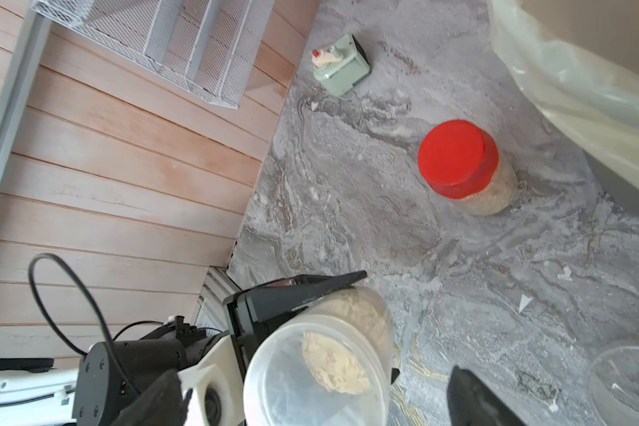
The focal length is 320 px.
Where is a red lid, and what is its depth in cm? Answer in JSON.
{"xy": [458, 155], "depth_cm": 30.3}
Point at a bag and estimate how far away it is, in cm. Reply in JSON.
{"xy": [627, 9], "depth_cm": 21.5}
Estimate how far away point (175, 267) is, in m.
0.75
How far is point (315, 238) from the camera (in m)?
0.58
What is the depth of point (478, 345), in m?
0.38
